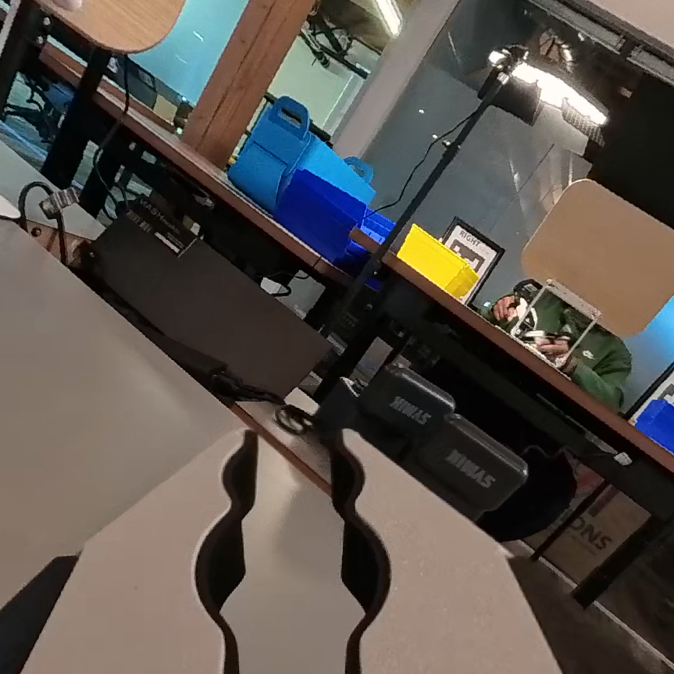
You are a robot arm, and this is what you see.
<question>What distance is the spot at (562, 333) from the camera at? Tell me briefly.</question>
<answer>Depth: 1.69 metres.</answer>
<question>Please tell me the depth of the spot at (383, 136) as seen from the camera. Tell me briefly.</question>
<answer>Estimated at 4.24 metres.</answer>
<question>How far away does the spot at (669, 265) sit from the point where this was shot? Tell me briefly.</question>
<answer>1.52 metres, roughly.</answer>
